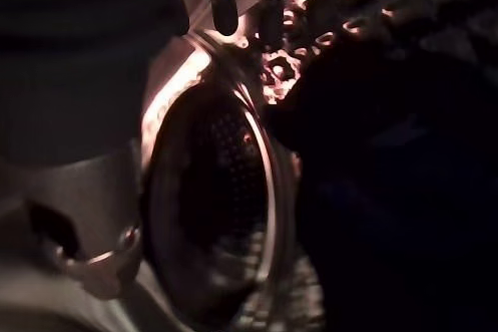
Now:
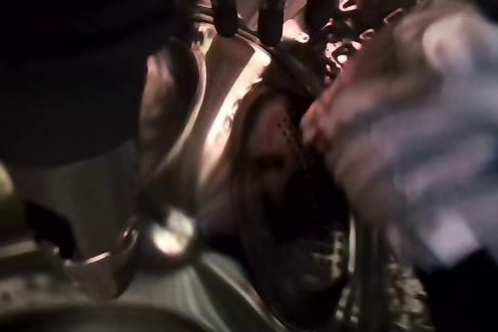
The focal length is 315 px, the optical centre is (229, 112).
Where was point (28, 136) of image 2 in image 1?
on the gripper
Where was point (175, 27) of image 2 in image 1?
on the gripper
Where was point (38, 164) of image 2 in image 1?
on the gripper
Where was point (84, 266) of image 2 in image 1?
on the gripper
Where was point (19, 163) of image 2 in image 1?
on the gripper
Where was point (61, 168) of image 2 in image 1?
on the gripper
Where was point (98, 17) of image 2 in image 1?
on the gripper
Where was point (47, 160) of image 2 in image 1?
on the gripper
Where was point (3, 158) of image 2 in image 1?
on the gripper
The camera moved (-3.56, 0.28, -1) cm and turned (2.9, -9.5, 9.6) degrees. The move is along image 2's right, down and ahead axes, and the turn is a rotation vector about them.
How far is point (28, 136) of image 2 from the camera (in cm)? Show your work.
In image 1: it moves with the camera, so can't triangulate
Depth by eye ≈ 5.9 cm
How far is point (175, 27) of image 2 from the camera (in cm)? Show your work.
In image 1: it moves with the camera, so can't triangulate
Depth by eye ≈ 6.6 cm
